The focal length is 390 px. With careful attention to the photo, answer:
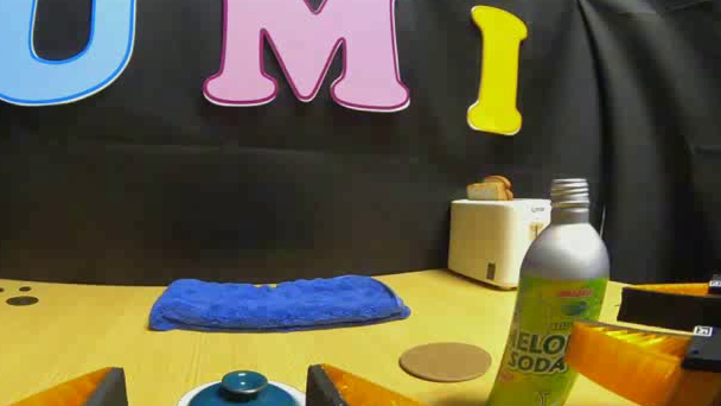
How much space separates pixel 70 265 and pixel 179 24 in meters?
0.504

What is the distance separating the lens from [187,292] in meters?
0.500

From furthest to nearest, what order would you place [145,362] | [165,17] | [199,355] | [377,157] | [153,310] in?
[377,157] → [165,17] → [153,310] → [199,355] → [145,362]

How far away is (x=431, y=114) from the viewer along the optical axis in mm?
701

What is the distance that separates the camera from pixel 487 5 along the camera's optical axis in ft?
2.333

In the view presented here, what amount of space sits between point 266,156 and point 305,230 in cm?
15.8

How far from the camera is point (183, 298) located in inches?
18.02

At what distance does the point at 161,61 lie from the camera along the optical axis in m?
0.490

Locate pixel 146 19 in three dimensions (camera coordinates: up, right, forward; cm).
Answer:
(33.8, -30.8, 46.4)

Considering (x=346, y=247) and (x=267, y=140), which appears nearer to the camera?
(x=267, y=140)

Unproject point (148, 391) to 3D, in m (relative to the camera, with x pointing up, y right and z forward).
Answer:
(-0.185, -0.162, 0.247)

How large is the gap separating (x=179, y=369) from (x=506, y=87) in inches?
31.64

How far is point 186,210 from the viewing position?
0.553 meters

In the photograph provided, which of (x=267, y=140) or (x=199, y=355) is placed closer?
(x=199, y=355)

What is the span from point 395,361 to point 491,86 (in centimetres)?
62.9

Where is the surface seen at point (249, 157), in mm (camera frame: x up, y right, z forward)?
(83, -174, 580)

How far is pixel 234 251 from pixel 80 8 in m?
0.533

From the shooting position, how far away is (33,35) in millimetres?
373

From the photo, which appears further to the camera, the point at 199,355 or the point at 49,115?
the point at 49,115

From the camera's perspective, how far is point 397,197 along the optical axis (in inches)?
27.66

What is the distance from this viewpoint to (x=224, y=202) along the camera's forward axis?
0.575 metres

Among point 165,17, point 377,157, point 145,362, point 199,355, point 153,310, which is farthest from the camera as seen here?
point 377,157

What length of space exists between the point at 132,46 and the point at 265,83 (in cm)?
22.4
